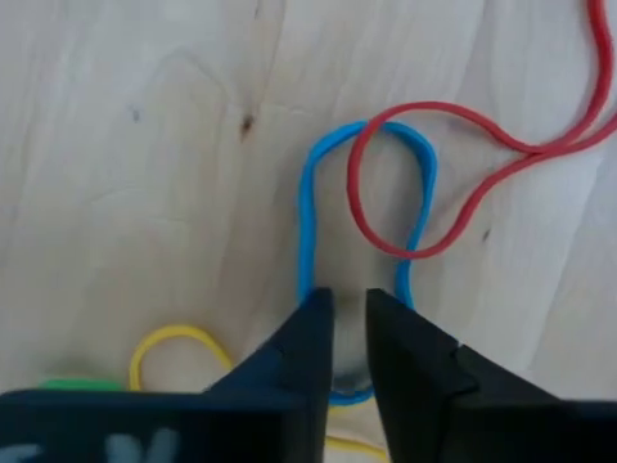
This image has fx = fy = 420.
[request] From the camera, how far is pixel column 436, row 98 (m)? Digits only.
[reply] 0.102
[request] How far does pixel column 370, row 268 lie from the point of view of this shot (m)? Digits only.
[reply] 0.106
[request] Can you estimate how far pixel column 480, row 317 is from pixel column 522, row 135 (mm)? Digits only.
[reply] 49
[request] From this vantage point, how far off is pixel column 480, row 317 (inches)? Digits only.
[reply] 4.5
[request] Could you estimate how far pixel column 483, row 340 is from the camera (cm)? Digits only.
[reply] 11.6
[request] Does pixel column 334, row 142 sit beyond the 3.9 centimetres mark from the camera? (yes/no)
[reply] yes
